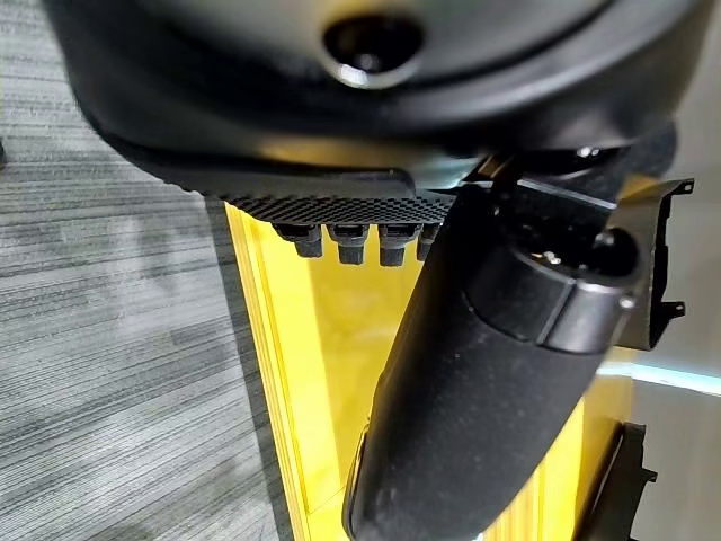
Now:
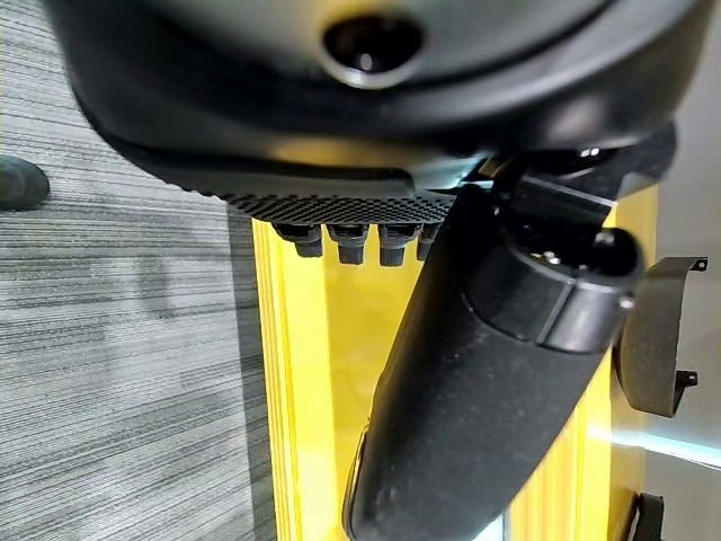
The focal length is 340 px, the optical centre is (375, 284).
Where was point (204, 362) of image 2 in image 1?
[195, 319]
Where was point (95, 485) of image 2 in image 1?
[104, 440]
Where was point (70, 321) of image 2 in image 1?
[50, 288]
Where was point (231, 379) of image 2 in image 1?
[223, 334]
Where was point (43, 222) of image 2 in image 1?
[3, 187]
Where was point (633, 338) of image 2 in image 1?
hidden
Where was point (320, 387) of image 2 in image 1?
[309, 336]
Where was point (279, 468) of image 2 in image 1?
[277, 413]
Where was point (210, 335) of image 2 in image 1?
[196, 293]
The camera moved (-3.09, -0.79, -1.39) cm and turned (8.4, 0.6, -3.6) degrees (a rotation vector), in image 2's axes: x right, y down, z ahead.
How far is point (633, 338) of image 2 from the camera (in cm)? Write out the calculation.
Match in image 1: hidden, so can't triangulate
Depth ≈ 28.8 cm
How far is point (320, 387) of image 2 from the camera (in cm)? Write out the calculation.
Match in image 1: (309, 336)
Lens distortion: small
Without the rotation = (309, 336) rotated by (-8.4, -0.6, 3.6) degrees = (298, 384)
Shift in x = 298 - 320 = -22 px
Pixels from centre = 298 - 375 = -77 px
Depth = (focal length · move right - pixels from centre · move ahead) / shift = (340 · (-3.09) - (-77) · (-1.39)) / (-22) = (-1050.6 - 107.03) / (-22) = -1157.63 / (-22) = 52.6 cm
